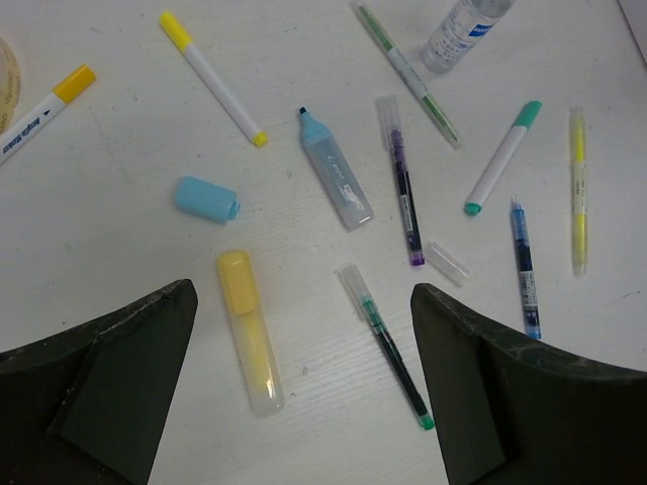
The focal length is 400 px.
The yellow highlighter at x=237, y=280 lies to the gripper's left.
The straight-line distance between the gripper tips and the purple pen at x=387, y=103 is 23.1 cm.
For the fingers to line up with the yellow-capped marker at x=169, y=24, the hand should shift 10.8 cm left.
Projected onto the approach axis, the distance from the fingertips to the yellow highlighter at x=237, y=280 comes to 7.8 cm.
